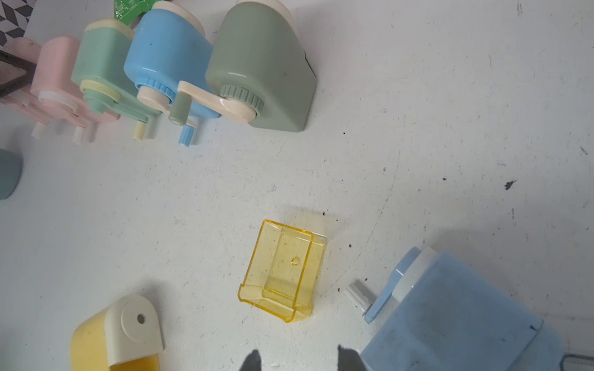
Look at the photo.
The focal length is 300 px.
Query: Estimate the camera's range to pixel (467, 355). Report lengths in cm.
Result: 14.3 cm
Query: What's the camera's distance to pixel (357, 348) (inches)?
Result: 8.1 in
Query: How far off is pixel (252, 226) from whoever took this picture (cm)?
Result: 25.3 cm
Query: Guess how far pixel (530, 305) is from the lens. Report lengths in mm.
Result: 183 mm
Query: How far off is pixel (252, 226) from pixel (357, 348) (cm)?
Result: 11.5 cm
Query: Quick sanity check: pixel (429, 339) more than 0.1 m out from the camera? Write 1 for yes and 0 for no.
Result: 1
